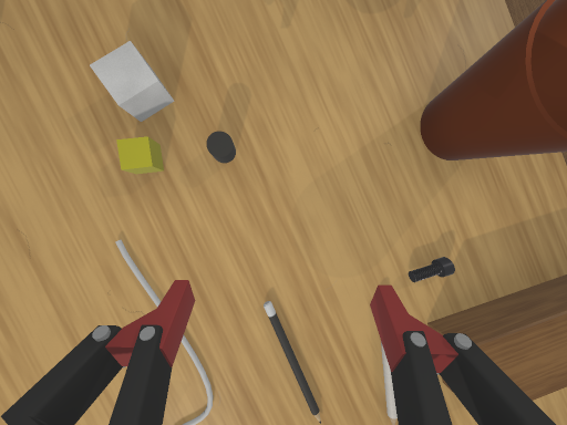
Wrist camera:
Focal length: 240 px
How far is the pen @ (291,359) located from the cup @ (507,95)? (in meters) A rough figure will do. Number only.
0.22
Work out how far the cup @ (507,95) is from the camera's viewpoint. (in meters) A rough figure will do. Number only.
0.13
distance camera the block @ (140,155)
(in meters) A rough figure will do. Number only.
0.17
Give me the depth of the pen @ (291,359). (in meters) A rough figure will do. Number only.
0.20
0.11 m — is the bolt @ (433,269) closer than that to the camera? (yes/no)
No
